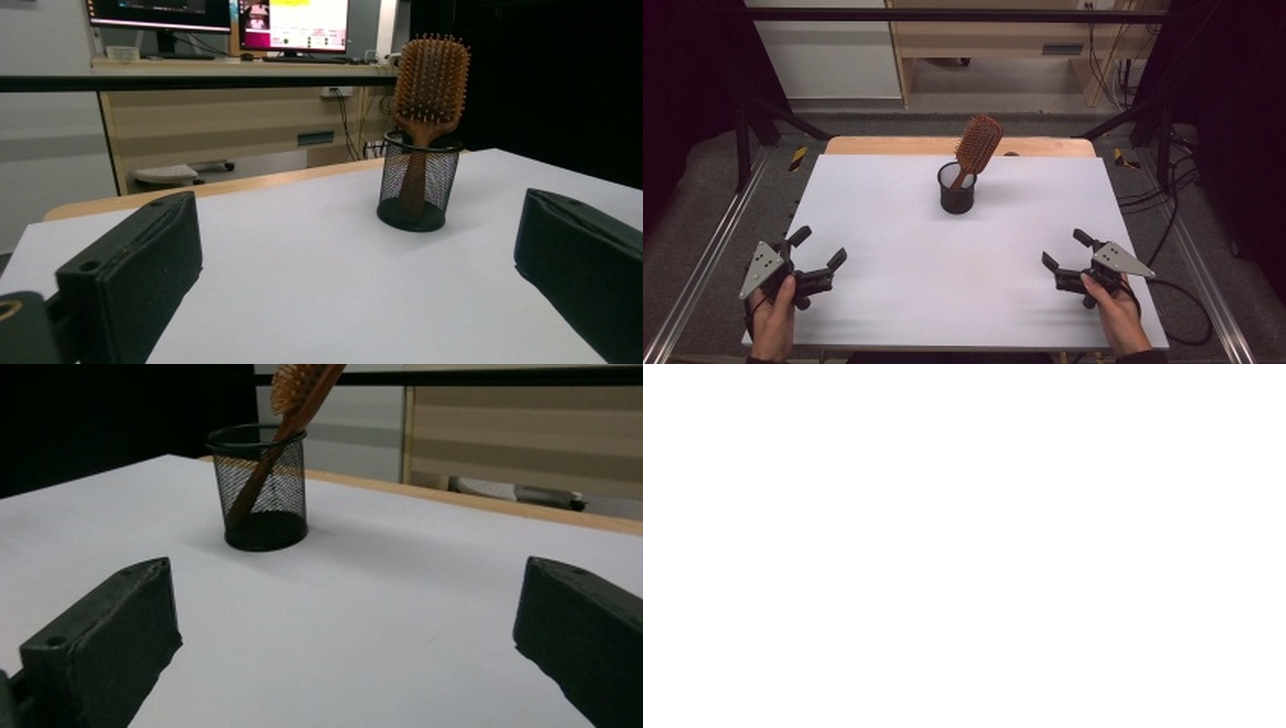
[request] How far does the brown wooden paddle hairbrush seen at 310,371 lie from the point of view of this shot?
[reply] roughly 11.3 inches
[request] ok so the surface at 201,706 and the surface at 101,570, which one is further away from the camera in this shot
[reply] the surface at 101,570
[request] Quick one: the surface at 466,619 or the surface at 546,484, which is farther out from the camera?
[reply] the surface at 546,484
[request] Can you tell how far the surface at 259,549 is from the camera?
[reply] roughly 13.3 inches
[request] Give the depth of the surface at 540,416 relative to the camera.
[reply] roughly 47.3 inches
